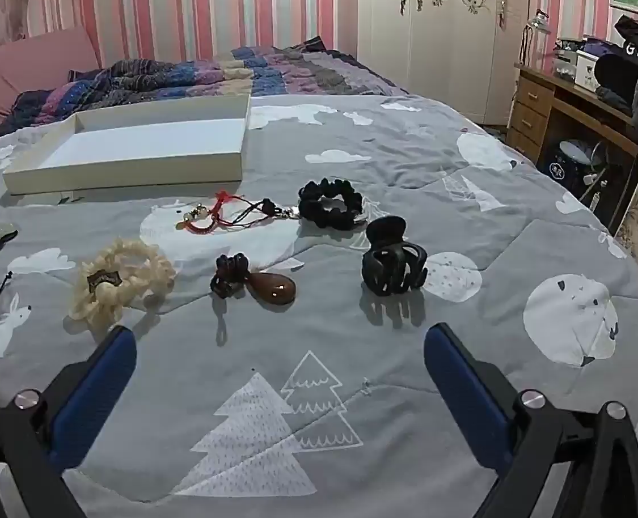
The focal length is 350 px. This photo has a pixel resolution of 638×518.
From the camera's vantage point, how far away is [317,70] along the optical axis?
69.18 inches

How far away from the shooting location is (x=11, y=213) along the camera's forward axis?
0.296 metres

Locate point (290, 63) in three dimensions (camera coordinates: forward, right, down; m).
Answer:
(1.964, -0.156, -1.231)

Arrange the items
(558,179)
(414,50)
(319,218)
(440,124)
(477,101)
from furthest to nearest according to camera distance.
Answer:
(477,101) > (414,50) > (558,179) > (440,124) > (319,218)

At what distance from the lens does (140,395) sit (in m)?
0.175

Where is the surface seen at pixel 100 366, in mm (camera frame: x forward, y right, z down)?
(83, -61, 33)

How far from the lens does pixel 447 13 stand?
6.828 feet

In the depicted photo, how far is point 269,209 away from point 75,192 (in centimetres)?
24.6

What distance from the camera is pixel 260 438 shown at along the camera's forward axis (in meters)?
0.165

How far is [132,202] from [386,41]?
2.525m

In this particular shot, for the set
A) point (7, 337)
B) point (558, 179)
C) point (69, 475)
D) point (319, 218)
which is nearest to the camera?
point (69, 475)

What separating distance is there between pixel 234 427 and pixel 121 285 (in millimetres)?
116

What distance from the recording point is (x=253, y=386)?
191 mm

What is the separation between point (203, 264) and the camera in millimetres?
265

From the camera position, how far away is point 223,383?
190 millimetres

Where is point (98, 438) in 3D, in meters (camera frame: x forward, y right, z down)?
(0.147, -0.117, 0.105)

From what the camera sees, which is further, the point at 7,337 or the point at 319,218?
the point at 319,218

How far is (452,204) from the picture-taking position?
356 mm

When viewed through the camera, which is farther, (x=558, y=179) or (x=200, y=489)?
(x=558, y=179)

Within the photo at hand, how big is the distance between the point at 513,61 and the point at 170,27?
9.933 ft

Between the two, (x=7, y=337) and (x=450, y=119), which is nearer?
(x=7, y=337)

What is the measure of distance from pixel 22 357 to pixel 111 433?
0.099 meters
